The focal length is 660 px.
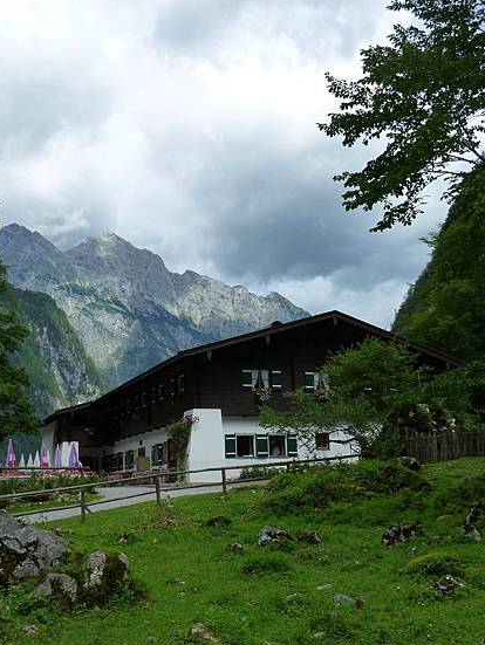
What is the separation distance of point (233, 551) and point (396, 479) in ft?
25.4

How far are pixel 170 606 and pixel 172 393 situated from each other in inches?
1270

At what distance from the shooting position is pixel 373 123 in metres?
16.8

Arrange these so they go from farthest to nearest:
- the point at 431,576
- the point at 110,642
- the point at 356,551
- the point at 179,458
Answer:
the point at 179,458 → the point at 356,551 → the point at 431,576 → the point at 110,642

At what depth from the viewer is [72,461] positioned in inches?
1562

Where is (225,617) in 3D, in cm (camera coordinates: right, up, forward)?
(-24, -423, 930)

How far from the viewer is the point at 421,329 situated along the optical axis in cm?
4927

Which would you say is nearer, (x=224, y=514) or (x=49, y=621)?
(x=49, y=621)

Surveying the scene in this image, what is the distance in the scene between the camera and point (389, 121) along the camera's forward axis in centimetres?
1655

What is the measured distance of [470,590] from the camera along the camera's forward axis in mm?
9984

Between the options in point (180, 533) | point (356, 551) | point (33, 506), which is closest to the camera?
point (356, 551)

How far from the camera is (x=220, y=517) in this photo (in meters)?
17.3

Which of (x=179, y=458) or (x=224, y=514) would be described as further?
(x=179, y=458)

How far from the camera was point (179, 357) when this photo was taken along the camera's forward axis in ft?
123

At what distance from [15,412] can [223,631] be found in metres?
28.2

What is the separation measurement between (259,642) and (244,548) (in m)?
6.18

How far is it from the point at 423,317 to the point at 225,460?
2061 cm

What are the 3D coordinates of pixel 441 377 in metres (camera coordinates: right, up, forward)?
(4.92, -1.37, 16.21)

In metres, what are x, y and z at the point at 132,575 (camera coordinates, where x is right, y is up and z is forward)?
(-1.94, -4.48, 11.52)

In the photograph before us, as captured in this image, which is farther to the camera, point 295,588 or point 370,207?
point 370,207

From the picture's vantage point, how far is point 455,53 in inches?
647

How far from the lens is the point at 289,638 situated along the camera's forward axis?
833 cm

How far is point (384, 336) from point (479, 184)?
86.4 ft
